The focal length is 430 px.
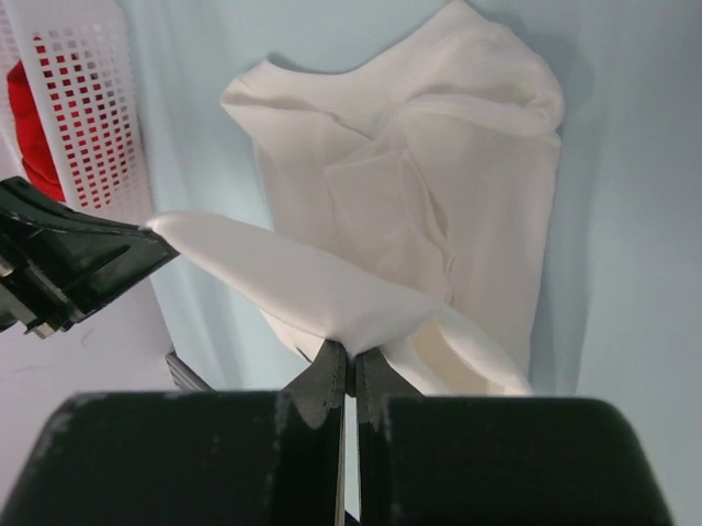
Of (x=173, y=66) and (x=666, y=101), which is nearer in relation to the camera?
(x=666, y=101)

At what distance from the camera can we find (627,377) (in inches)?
8.78

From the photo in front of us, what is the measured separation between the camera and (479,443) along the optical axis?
0.127ft

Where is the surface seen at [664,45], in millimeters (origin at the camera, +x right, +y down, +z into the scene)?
(124, -88, 158)

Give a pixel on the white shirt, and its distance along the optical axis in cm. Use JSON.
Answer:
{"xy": [439, 175], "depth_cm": 24.7}

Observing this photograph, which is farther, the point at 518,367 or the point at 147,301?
the point at 147,301

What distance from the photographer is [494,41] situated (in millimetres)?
198

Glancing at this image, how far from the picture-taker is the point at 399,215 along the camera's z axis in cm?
27.5

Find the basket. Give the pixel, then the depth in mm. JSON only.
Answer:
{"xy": [82, 119], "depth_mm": 441}

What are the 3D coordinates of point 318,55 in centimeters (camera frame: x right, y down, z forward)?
(-1.9, -14.3, 27.8)

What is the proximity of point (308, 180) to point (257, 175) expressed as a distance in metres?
0.078

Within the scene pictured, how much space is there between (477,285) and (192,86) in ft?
1.080

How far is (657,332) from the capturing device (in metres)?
0.203

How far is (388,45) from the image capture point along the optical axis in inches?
9.45

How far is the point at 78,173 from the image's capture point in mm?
470

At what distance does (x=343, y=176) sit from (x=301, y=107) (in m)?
0.064

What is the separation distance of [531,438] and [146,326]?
0.937 metres

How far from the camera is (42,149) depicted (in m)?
0.495

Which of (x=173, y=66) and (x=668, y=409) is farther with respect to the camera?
(x=173, y=66)
